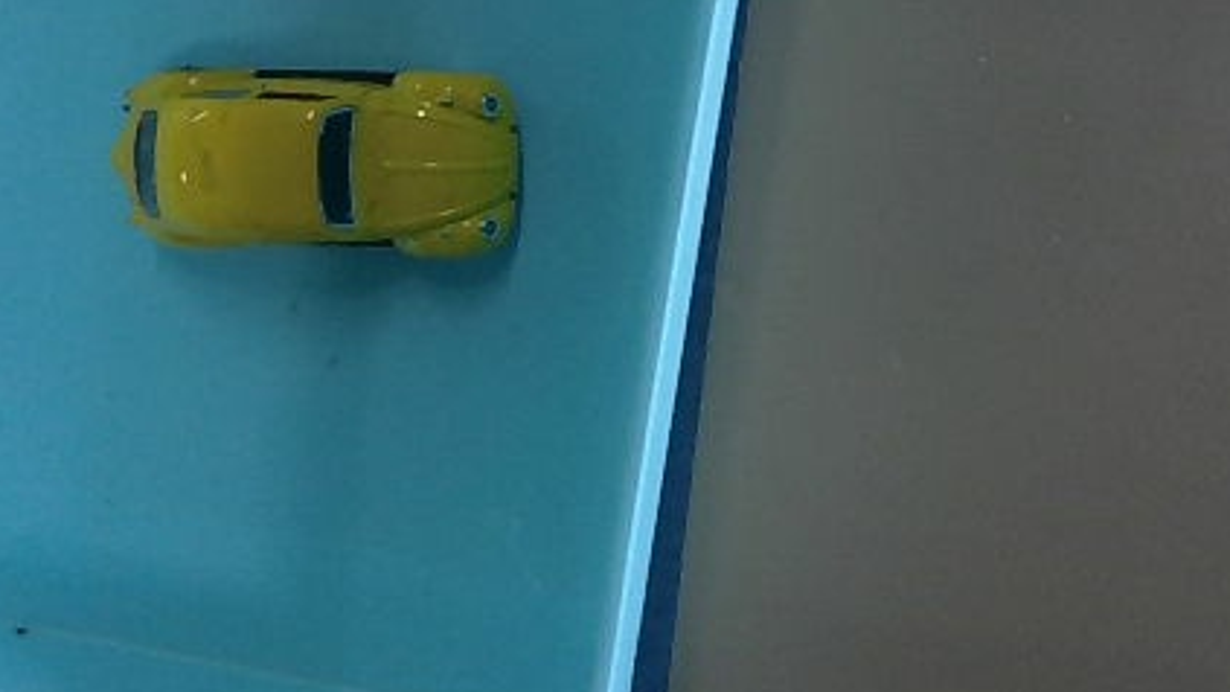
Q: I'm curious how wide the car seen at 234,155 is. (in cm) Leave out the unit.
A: 4.6
